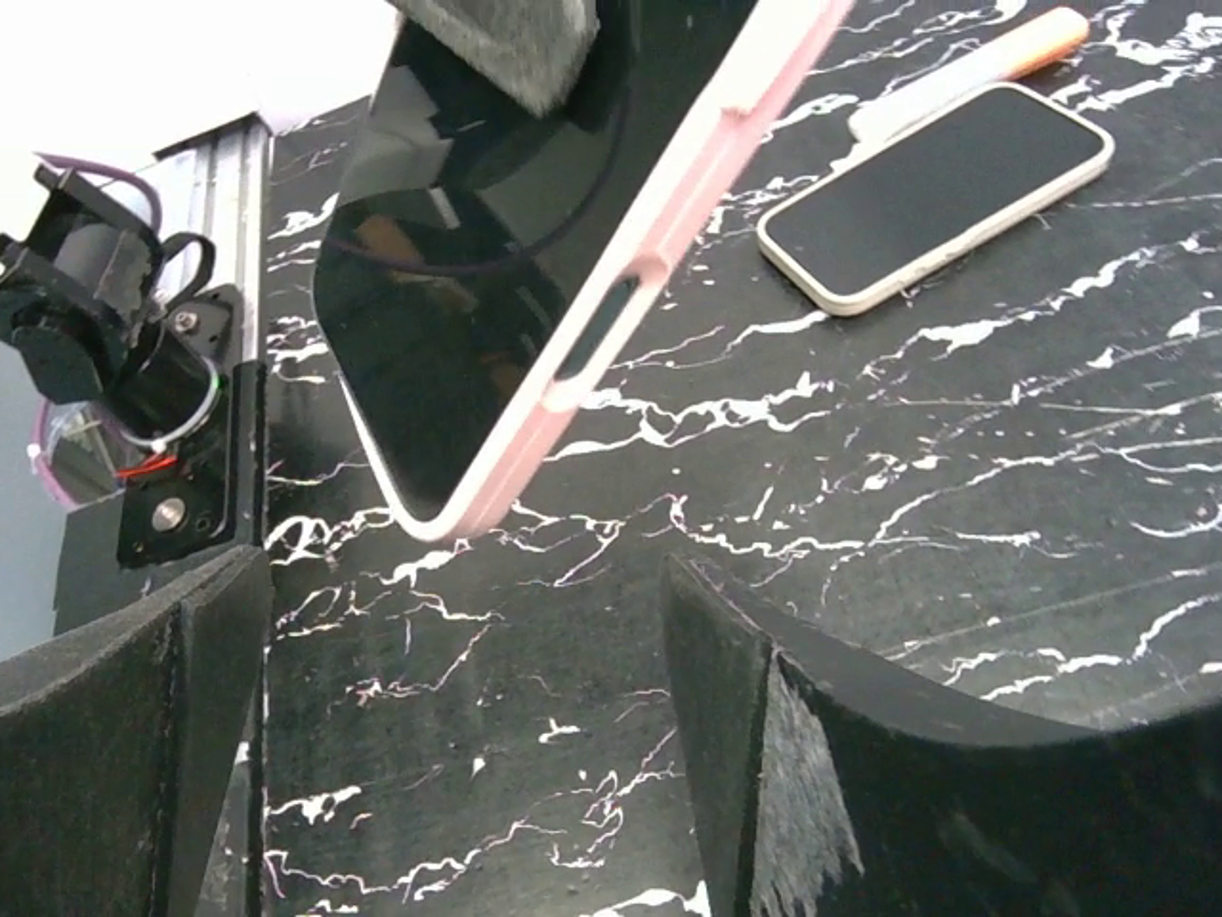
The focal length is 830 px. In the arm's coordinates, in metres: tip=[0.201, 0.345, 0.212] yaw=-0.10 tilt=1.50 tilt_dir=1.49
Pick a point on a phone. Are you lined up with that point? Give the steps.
Phone: at (495, 230)
Where the gripper would land if it went straight down: (460, 564)
Gap right in the image ≈ 0.024 m
Gap up in the image ≈ 0.023 m
Image right, in the arm's axes = (cos(yaw), sin(yaw)) = (cos(-0.10), sin(-0.10)) = (0.995, -0.100)
Image up, in the arm's axes = (-sin(yaw), cos(yaw)) = (0.100, 0.995)
Move = gap right × image right + gap up × image up = 0.024 × (0.995, -0.100) + 0.023 × (0.100, 0.995) = (0.026, 0.020) m
Target = tip + move = (0.201, 0.345) + (0.026, 0.020) = (0.227, 0.365) m
Length of the move = √(0.026² + 0.020²) = 0.033 m
Lined up (within 0.02 m)? 0.033 ≥ 0.02, so no
